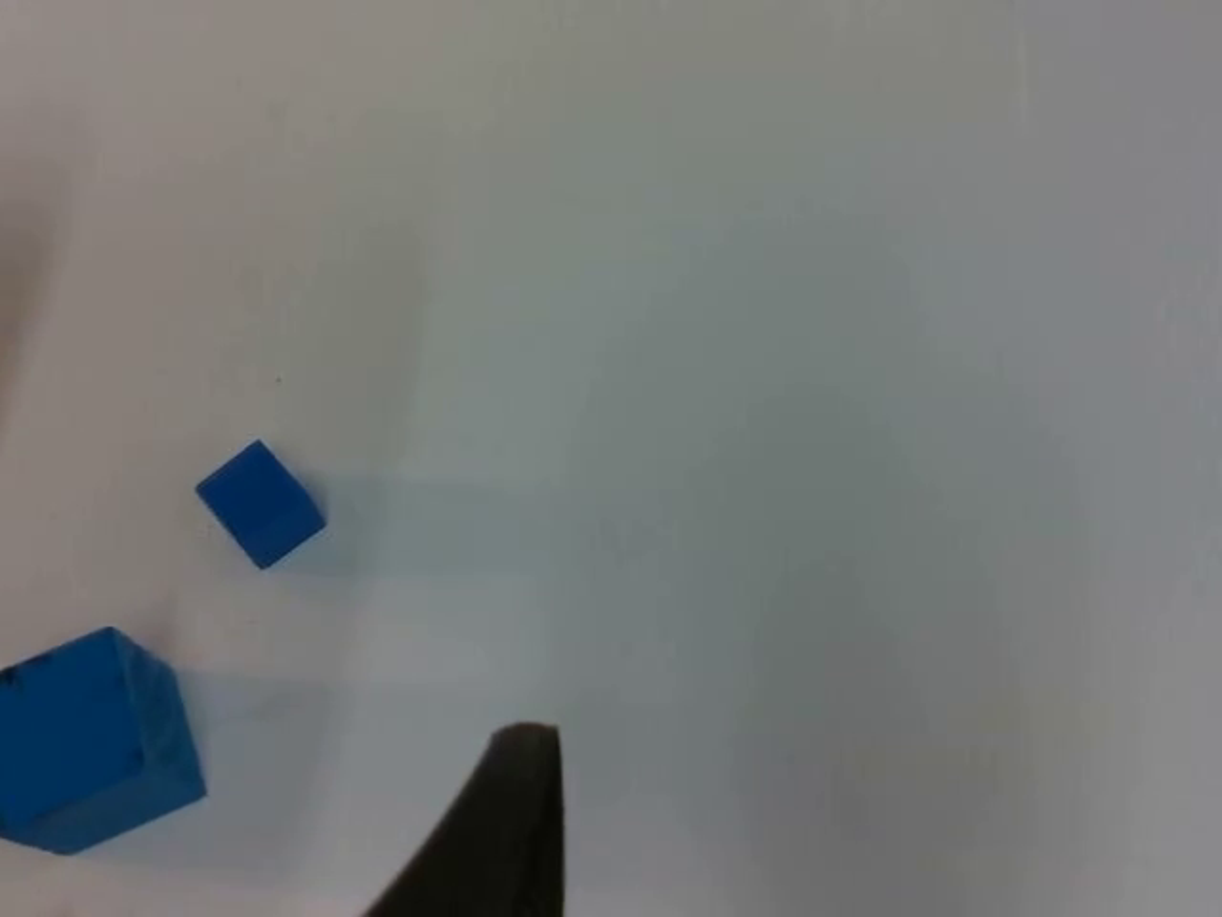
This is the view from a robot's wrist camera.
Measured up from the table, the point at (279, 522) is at 26 mm.
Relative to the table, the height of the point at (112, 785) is 50 mm.
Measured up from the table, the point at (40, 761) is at 49 mm.
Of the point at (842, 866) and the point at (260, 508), the point at (842, 866) is lower.
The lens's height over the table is 396 mm.
